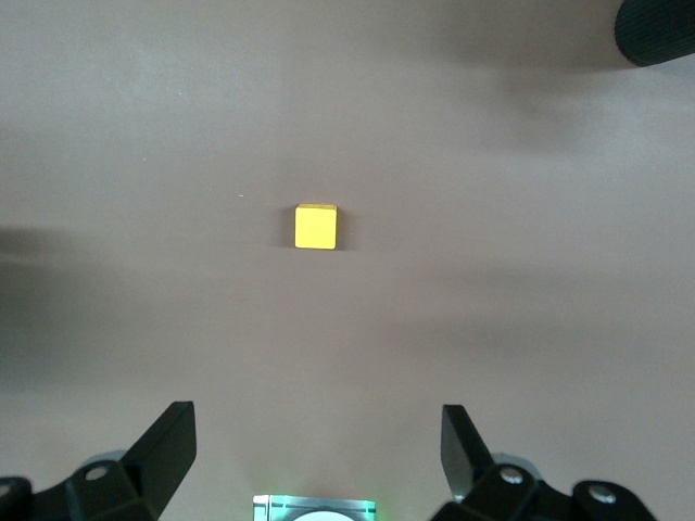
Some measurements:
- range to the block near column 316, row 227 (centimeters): 51.5
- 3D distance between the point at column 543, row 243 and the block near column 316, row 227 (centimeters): 31.4
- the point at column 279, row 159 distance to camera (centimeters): 54.4
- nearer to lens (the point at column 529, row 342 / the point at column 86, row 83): point at column 86, row 83
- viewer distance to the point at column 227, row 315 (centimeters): 59.5
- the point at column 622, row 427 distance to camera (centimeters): 64.9
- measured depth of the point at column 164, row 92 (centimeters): 52.2
